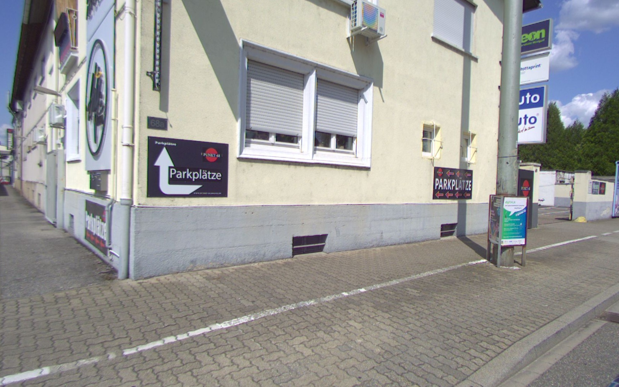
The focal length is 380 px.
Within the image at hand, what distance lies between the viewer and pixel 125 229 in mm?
5190

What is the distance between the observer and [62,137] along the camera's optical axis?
1085 cm

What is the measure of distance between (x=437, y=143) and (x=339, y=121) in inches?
135

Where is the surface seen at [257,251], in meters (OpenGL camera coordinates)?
(-0.86, -0.92, -6.30)

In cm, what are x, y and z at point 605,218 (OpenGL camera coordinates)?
(1522, -124, -1912)

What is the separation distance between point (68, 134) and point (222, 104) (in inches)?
267

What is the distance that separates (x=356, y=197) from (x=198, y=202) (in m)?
3.39

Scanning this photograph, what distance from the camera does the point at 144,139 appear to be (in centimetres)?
521

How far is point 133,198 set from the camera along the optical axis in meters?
5.28

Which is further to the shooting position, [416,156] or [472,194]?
[472,194]

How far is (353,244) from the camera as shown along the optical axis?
7.70 m

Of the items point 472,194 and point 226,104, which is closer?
point 226,104

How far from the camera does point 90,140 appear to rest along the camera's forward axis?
748 cm

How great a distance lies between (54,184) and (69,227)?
5.60ft

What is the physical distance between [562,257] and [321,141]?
5.59 meters

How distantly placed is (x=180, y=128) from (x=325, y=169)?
2.85 m

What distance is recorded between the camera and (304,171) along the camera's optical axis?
274 inches

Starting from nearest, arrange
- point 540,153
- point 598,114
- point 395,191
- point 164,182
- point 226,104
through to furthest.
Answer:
point 164,182, point 226,104, point 395,191, point 598,114, point 540,153

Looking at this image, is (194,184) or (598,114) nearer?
(194,184)

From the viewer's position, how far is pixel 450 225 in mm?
10351

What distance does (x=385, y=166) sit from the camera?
836 cm

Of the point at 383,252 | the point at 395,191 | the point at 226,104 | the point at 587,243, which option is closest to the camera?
the point at 226,104

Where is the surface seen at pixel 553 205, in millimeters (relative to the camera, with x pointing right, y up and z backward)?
(18845, -921, -28850)
